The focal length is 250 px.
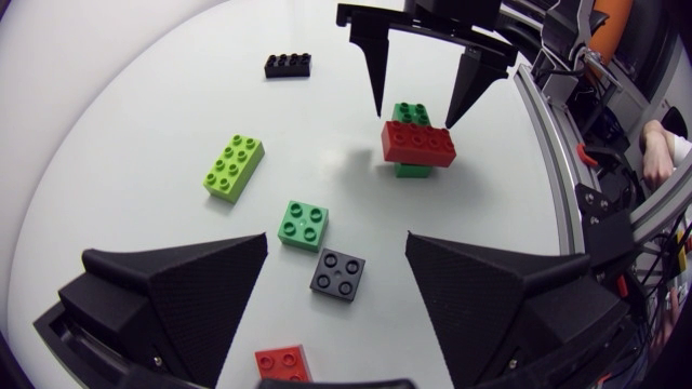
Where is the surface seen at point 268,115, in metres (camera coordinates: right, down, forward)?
(-0.084, -0.077, 0.298)

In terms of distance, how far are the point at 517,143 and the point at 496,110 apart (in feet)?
0.213

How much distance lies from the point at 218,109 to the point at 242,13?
39.2 centimetres

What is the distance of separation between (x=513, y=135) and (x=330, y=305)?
0.334 metres

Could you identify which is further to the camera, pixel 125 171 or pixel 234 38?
pixel 234 38

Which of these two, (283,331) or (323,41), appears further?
(323,41)

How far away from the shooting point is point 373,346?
0.165 metres

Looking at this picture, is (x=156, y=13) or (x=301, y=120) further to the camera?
(x=156, y=13)

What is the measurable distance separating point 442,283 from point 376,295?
13.2 cm

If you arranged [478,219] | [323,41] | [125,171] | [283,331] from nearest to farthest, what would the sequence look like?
[283,331]
[478,219]
[125,171]
[323,41]

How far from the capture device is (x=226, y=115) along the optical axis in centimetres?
29.9

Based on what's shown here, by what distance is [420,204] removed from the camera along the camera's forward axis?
23.5cm

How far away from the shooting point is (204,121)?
294 millimetres

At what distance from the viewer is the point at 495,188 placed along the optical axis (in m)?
0.245

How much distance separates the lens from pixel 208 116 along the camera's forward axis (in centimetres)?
29.9

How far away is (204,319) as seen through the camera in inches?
2.32

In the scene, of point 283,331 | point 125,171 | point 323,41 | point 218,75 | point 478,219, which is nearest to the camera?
point 283,331

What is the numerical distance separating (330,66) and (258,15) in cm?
31.4

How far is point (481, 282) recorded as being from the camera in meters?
0.052

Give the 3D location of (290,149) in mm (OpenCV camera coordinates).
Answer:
(-49, -29, 268)

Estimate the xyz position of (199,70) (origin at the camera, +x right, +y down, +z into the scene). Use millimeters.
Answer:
(-242, -189, 363)

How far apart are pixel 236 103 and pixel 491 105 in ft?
1.269

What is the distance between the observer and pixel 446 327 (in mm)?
68
